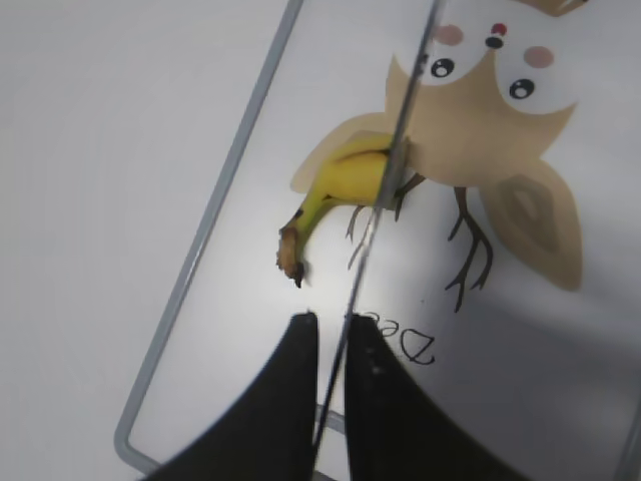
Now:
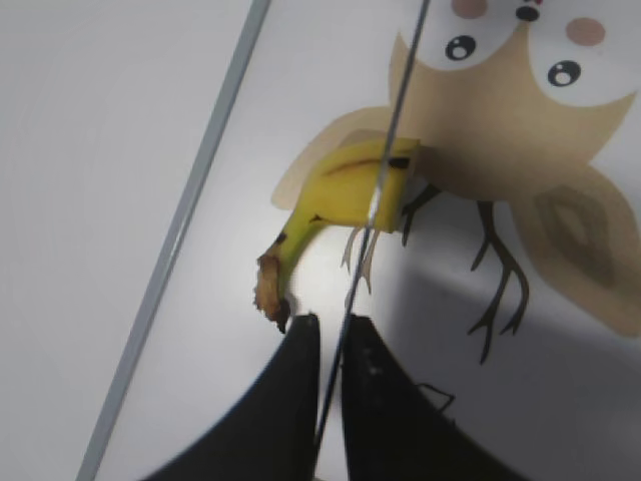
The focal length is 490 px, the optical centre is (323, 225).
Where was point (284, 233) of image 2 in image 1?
[301, 210]
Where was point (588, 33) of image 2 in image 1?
[540, 58]
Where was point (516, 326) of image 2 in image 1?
[482, 283]
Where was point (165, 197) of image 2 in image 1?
[204, 183]
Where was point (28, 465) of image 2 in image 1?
[82, 403]
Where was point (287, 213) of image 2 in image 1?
[303, 195]
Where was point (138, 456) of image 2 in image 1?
[178, 391]
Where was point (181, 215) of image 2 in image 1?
[217, 197]
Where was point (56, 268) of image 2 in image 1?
[112, 239]
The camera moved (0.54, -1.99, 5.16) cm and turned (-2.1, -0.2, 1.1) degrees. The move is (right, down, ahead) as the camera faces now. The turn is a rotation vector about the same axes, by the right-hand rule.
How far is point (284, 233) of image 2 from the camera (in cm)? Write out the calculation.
Same point in image 1: (301, 210)
Lens distortion: small
With the camera's turn undone = (301, 210) rotated by (2.1, 0.2, -1.1) degrees = (302, 192)
Disparity in y = 192 − 233 = -41 px
Pixels from centre = 192 − 225 = -33 px
Depth = (focal length × move down − pixels from centre × move ahead) ÷ disparity = (490 × (-1.99) − (-33) × 5.16) ÷ (-41) = (-975.1 − (-170.28)) ÷ (-41) = -804.82 ÷ (-41) = 19.6 cm
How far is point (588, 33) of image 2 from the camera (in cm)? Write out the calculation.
Same point in image 1: (540, 58)
Lens distortion: small
With the camera's turn undone = (540, 58) rotated by (2.1, 0.2, -1.1) degrees = (542, 33)
Disparity in x = 542 − 588 = -46 px
Pixels from centre = 542 − 323 = 219 px
Depth = (focal length × move right − pixels from centre × move ahead) ÷ disparity = (490 × 0.54 − 219 × 5.16) ÷ (-46) = (264.6 − 1130.04) ÷ (-46) = -865.44 ÷ (-46) = 18.8 cm
